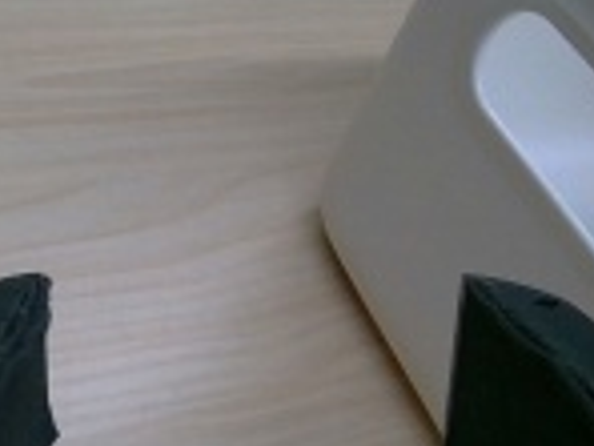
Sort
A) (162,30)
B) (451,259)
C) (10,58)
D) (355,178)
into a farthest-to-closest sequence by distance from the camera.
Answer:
(162,30) > (10,58) > (355,178) > (451,259)

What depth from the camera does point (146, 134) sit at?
29.9cm

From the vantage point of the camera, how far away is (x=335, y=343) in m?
0.269

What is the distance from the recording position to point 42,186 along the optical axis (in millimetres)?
266

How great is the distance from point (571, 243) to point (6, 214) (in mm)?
155

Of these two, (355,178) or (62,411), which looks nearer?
(62,411)

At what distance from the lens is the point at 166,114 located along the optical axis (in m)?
0.310

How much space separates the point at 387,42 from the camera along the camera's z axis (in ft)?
1.302

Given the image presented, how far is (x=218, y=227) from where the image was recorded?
0.283 m

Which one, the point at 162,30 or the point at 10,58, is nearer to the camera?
the point at 10,58

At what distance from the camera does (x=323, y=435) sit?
245mm

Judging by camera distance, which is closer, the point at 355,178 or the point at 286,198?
the point at 355,178

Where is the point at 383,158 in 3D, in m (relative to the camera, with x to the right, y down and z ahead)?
(0.023, -0.018, 0.255)

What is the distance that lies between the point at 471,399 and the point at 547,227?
0.377ft

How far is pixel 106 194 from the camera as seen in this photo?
0.897 ft

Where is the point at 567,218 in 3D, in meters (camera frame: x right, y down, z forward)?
(0.058, 0.000, 0.202)

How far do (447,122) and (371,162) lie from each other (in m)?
0.034

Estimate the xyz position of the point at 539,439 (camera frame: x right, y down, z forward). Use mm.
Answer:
(23, 21, 86)

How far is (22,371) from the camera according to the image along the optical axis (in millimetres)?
85

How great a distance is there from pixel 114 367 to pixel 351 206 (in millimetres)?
87

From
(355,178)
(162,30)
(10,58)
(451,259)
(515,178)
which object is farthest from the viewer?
(162,30)

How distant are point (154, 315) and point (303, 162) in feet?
0.314

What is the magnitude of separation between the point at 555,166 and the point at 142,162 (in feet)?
0.556
